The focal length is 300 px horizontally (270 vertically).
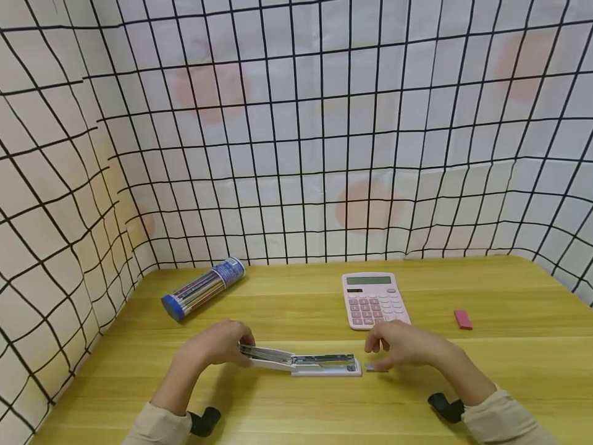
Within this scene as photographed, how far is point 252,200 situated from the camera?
71.5 cm

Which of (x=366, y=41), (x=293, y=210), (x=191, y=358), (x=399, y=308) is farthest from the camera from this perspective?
(x=293, y=210)

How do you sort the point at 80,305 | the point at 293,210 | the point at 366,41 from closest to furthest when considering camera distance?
1. the point at 80,305
2. the point at 366,41
3. the point at 293,210

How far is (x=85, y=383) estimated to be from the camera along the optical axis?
49.6 centimetres

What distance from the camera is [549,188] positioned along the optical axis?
691 mm

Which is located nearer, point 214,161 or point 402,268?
point 214,161

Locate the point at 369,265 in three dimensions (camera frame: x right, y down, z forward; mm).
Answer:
(186, 122, 790)

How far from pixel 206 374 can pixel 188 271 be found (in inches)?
13.93

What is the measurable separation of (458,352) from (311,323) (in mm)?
265

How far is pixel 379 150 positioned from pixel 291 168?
0.637ft

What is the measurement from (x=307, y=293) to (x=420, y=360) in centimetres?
28.3

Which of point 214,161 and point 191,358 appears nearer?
point 191,358

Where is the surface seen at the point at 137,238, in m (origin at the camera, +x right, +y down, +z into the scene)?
(-0.405, 0.045, 0.727)

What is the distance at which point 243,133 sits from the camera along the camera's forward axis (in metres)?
0.635

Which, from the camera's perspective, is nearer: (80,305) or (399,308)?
(80,305)

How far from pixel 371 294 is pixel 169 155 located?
0.566 metres

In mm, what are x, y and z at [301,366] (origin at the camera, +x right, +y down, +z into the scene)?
(8, 276, 518)

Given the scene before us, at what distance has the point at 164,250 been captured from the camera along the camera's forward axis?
78.5 cm

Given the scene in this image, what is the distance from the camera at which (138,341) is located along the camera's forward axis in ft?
1.912

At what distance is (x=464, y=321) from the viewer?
0.612 metres

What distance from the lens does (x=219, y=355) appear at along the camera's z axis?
0.426m

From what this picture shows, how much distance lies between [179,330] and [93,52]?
0.634m

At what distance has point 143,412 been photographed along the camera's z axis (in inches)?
14.26
